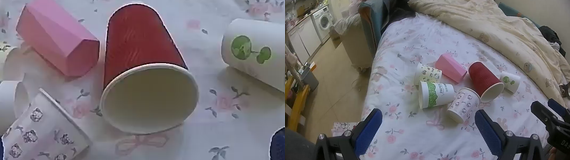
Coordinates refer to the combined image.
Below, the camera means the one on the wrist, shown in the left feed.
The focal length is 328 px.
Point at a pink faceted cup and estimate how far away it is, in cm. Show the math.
Pixel: (56, 37)
Endpoints: (41, 56), (75, 19)
Size in pixels = √((75 - 41)² + (56 - 19)²) = 50 px
True size ≈ 5.8 cm
Distance = focal length × true size / size in pixels = 328 × 5.8 / 50 = 38.0 cm
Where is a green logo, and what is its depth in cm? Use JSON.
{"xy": [268, 56], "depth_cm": 28.4}
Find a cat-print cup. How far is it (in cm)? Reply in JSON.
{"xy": [43, 140], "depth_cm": 25.0}
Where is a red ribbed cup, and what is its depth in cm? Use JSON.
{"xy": [144, 61], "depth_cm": 26.3}
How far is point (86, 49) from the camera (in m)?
0.35
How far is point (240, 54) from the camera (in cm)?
31.1
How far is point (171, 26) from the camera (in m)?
0.41
